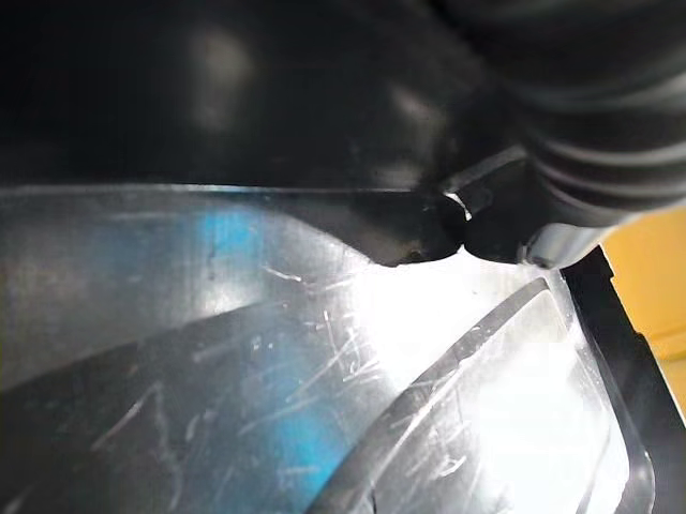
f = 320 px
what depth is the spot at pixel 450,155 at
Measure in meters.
0.117 m
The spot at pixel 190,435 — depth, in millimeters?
76 mm
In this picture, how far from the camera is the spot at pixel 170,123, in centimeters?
7.3 cm
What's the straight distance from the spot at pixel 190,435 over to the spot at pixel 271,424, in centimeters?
2.0 cm
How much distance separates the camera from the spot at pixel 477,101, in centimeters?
9.0 cm
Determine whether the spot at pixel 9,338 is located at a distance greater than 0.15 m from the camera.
no
